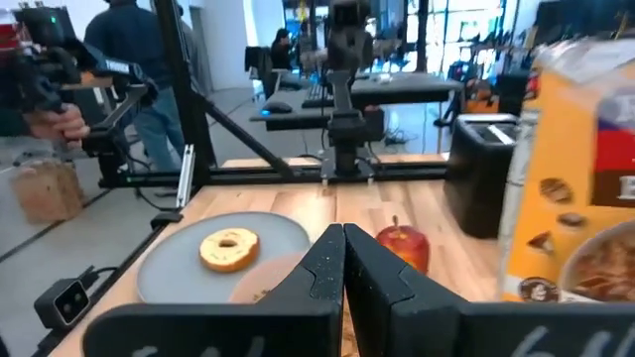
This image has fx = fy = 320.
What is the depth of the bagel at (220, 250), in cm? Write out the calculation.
Real span ≈ 9.2 cm
Edge pixels: (199, 250), (258, 250)
Span in the image = 258 - 199 = 59 px
Distance = focal length * real span / span in the image = 320 * 9.2 / 59 = 49.9 cm
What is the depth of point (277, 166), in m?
0.783
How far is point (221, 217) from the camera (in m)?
0.615
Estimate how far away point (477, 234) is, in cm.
54.0
